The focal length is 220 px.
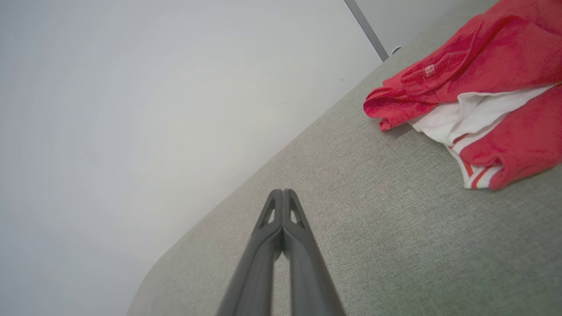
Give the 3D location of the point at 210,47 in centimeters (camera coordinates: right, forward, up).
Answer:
(-16.4, 50.6, 30.1)

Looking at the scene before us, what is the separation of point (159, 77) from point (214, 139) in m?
0.198

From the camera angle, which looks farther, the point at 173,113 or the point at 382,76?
the point at 173,113

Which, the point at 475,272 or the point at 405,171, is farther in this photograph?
the point at 405,171

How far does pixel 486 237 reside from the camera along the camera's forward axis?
0.415ft

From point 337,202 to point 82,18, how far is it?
2.086ft

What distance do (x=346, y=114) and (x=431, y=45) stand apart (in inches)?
5.57

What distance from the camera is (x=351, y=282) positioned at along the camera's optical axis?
169 millimetres

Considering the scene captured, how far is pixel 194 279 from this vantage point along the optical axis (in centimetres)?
34.2

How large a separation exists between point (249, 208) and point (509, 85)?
0.324 metres

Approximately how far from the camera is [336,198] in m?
0.231

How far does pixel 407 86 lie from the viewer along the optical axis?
0.664 feet

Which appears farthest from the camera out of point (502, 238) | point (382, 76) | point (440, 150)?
point (382, 76)

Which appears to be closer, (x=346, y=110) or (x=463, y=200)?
(x=463, y=200)

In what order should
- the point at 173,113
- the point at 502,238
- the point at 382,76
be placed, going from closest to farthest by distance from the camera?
the point at 502,238
the point at 382,76
the point at 173,113

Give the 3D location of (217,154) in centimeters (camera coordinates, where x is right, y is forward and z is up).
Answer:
(-18.3, 63.4, 5.8)

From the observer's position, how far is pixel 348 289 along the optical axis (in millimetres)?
167

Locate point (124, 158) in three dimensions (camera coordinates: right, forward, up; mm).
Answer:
(-443, 610, 46)

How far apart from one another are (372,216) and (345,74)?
47.6 centimetres

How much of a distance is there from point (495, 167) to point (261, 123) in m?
0.522

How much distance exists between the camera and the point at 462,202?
146 mm

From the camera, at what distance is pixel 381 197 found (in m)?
0.193

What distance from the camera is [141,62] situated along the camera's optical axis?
1.678 ft
